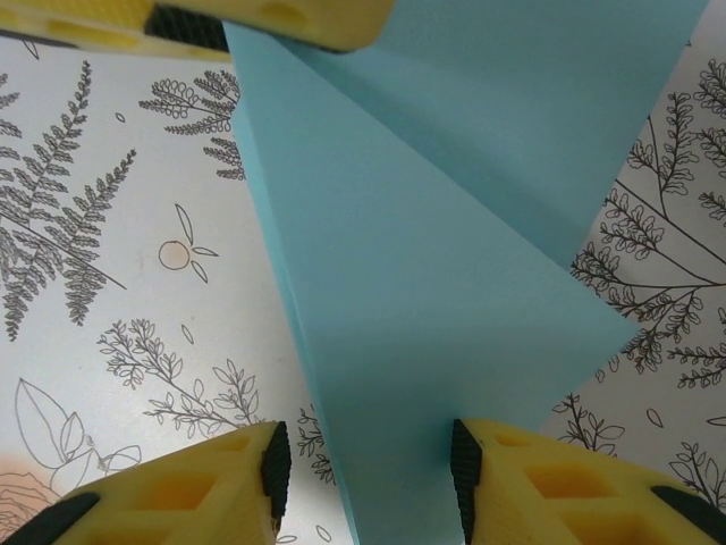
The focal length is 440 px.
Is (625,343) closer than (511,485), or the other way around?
(511,485)

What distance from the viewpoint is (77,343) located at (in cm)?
12.0

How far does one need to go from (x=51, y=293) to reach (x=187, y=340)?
1.60 inches

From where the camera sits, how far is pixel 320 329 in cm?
10.9

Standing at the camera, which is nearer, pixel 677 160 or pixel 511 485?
pixel 511 485

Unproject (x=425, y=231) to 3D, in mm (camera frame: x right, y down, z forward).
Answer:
(15, -10, 108)

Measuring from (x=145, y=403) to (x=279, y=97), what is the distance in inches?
3.44

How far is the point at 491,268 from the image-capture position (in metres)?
0.109

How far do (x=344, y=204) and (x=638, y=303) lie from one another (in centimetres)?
8.0

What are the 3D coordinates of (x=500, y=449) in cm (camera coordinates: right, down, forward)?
(2.3, 3.0, 7.5)

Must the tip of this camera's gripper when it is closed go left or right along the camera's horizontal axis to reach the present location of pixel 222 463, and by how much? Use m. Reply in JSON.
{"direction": "left", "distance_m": 0.025}

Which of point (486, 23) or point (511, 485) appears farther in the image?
point (486, 23)

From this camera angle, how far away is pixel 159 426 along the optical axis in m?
0.119

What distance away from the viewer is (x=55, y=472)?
12.0 centimetres

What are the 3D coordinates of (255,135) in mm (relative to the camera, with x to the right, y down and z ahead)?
(-26, -33, 105)

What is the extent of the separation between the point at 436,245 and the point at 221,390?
2.68 inches

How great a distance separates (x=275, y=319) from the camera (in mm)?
118

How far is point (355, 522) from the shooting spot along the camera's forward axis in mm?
113

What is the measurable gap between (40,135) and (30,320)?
0.168 feet

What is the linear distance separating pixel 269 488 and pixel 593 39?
130 mm

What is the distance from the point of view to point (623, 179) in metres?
0.115

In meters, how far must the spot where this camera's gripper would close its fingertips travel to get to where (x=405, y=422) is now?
0.019

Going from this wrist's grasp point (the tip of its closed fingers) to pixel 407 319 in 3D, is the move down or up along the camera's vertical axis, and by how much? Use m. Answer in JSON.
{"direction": "up", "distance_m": 0.024}

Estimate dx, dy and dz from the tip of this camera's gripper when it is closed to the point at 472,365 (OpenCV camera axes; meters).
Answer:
(0.025, -0.012, 0.017)

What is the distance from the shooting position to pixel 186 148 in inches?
4.71
